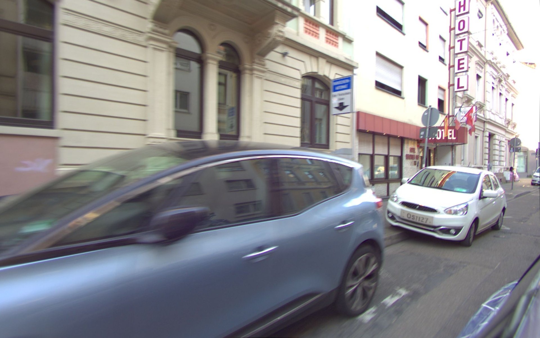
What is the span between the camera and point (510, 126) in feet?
79.4

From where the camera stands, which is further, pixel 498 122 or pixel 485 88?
pixel 498 122

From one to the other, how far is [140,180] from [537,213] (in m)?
12.6

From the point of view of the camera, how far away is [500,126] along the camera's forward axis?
22.3 metres

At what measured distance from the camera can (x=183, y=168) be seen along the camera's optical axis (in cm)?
166

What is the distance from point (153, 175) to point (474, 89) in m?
22.6

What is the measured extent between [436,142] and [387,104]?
519cm

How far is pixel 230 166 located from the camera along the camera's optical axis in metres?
1.90

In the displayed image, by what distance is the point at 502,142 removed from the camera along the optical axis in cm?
2371

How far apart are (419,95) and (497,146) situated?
1333 cm

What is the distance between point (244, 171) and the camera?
205 cm

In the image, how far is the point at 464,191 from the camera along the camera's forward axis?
5.72 meters

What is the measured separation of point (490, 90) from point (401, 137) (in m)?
14.3

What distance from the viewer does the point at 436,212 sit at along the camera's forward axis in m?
5.43

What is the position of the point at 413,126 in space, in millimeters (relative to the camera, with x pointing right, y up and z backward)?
(6195, 1614, -11805)

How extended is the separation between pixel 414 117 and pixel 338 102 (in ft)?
28.3

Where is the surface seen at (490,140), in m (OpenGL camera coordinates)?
(17.78, 1.89, -22.11)

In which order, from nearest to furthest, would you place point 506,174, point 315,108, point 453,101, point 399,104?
point 315,108 < point 399,104 < point 453,101 < point 506,174

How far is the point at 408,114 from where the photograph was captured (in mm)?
12251

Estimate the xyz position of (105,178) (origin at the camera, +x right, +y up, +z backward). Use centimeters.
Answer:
(-97, -7, -168)

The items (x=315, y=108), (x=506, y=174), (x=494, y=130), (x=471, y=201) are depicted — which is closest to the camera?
(x=471, y=201)

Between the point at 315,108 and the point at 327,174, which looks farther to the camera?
the point at 315,108

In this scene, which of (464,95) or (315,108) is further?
(464,95)
